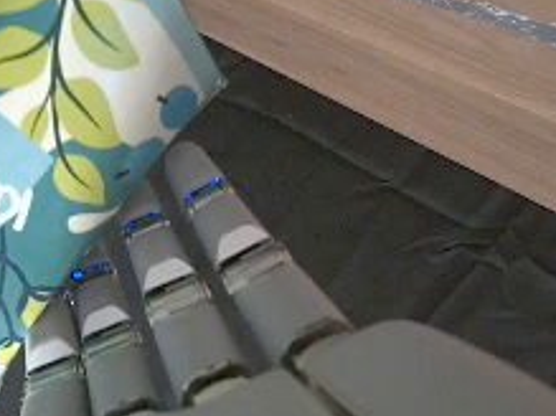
(1) What's the camera's distance to the point at (389, 138)? Round it. Tell me briefly.
Solution: About 70 centimetres from the camera.
(2) Please report the distance between the lens and the point at (470, 148). Round it. Tell me briefly.
Solution: 61 centimetres from the camera.
(3) In the actual world, the point at (389, 138) is how far from the point at (536, 176)? Round it. Answer in a sentence.
Solution: It's about 17 centimetres.
(4) Does the point at (536, 176) appear deeper in the image than the point at (288, 173)? (yes/no)
Solution: No.
(5) the depth at the point at (435, 135)? Round it. Answer in a sentence.
Solution: It's 64 centimetres away.
(6) depth of the point at (280, 237)
Round it. Tell me briefly.
Solution: Approximately 71 centimetres.
(7) What's the straight distance from the point at (435, 135) over to the point at (366, 102)? Round it. Tell me briefly.
Solution: About 8 centimetres.
(8) How far from the camera would you say the point at (366, 102) is? Round it. Answer in a sentence.
Solution: That's 67 centimetres.
